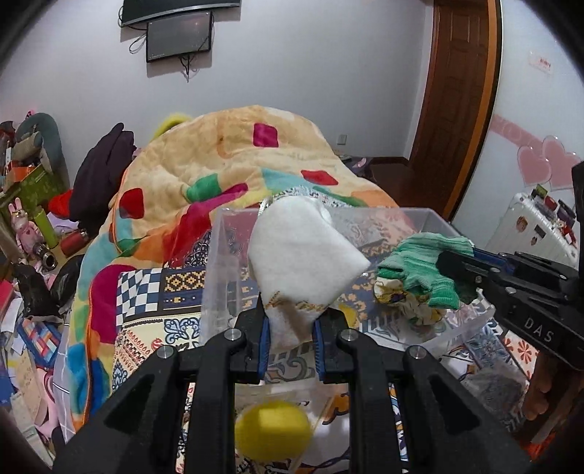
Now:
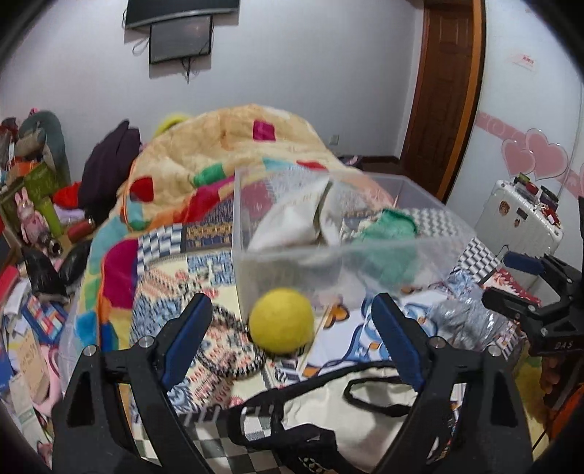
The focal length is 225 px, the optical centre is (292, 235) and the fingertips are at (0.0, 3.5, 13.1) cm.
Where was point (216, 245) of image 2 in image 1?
[197, 305]
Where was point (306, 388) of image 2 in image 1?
out of view
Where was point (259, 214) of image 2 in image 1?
[250, 261]
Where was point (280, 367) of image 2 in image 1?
[270, 467]
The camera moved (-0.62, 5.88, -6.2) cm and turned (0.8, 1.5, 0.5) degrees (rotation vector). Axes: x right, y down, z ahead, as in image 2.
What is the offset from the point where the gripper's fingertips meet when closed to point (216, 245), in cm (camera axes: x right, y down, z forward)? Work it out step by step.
Same point in image 1: (197, 305)
Lens distortion: too large to triangulate
Estimated depth: about 25.8 cm
Right of the camera: about -9.2 cm
Down from the camera: about 1.2 cm
From the fingertips = (right, down, depth) - fingertips = (-9.2, 1.2, 25.8) - (0.0, 3.5, 13.1) = (-9.2, -2.3, 12.7) cm
Would closing now pinch that exact spot? no
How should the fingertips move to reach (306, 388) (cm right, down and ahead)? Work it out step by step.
Same point in image 1: out of view, so can't triangulate
Estimated depth: about 12.0 cm
Right of the camera: about 0.9 cm
Down from the camera: about 9.8 cm
From the fingertips = (right, down, depth) - fingertips = (0.9, 9.8, 12.0) - (0.0, 3.5, 13.1) = (0.9, 6.3, -1.1) cm
Would closing now pinch that exact spot? no
